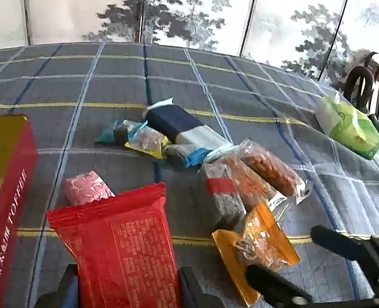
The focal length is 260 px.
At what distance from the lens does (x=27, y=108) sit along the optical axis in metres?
0.329

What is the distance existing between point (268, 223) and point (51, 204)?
8.08 inches

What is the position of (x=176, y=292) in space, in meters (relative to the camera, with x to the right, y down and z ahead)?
(-0.004, 0.058, 0.099)

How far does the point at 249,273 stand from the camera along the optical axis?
6.24 inches

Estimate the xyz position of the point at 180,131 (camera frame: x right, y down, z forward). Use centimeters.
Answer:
(-1.0, -2.7, 31.6)

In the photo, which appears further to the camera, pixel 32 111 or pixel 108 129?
pixel 32 111

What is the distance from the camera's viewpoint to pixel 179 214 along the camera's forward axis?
23.9 centimetres

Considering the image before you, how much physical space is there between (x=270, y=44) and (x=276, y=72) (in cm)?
63.0

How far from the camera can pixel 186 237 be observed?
0.221 m

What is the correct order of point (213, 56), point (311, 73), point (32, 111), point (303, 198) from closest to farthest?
point (303, 198) < point (32, 111) < point (213, 56) < point (311, 73)

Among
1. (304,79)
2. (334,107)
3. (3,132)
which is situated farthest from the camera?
(304,79)

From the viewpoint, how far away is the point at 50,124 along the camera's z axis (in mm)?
306

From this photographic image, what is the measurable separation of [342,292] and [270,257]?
10.5cm

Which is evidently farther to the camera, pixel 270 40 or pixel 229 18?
pixel 270 40

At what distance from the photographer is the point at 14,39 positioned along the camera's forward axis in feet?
2.949

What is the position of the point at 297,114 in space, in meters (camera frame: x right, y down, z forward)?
(0.221, -0.086, 0.498)

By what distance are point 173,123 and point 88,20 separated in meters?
0.901

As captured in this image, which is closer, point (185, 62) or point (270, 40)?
point (185, 62)

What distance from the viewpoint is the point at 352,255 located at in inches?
7.15

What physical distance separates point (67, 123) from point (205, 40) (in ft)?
3.227

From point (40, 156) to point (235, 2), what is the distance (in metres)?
1.114

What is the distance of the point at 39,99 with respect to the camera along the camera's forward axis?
352 mm

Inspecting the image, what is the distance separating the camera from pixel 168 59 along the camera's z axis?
1.839ft
